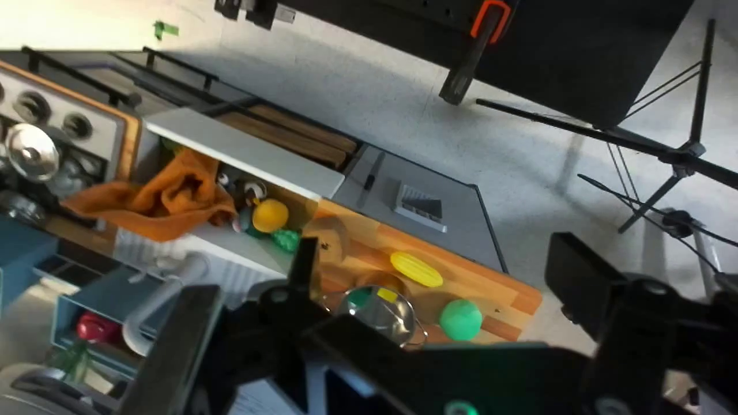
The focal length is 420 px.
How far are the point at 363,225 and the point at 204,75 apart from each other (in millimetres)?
848

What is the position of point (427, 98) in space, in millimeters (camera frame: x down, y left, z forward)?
(-344, -181, 1323)

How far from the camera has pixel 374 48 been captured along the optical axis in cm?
129.0

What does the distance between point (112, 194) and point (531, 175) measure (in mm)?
1147

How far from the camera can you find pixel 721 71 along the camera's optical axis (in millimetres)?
1136

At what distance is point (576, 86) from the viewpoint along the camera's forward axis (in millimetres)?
505

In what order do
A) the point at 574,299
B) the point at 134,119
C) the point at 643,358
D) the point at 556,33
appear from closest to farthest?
1. the point at 643,358
2. the point at 574,299
3. the point at 556,33
4. the point at 134,119

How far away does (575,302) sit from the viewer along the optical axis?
0.142 metres

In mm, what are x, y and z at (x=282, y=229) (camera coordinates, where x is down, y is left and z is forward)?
(43, 178, 863)

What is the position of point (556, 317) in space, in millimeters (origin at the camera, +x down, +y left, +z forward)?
(394, -675, 1528)

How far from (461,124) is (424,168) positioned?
0.599ft

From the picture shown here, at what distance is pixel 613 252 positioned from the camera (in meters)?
1.392

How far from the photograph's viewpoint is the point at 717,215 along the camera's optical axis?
1286 millimetres

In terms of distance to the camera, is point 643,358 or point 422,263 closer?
point 643,358

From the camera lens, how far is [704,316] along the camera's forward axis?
4.44 inches

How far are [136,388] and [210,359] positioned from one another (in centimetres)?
1.5

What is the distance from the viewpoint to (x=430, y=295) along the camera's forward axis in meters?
0.781

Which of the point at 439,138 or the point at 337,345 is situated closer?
the point at 337,345

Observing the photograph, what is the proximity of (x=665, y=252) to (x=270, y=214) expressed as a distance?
1.270m

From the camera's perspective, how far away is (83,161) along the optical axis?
2.495 feet

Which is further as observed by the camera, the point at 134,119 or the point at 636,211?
the point at 636,211

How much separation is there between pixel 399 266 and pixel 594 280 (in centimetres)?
63.1

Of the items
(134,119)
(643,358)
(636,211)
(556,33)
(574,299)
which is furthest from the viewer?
(636,211)
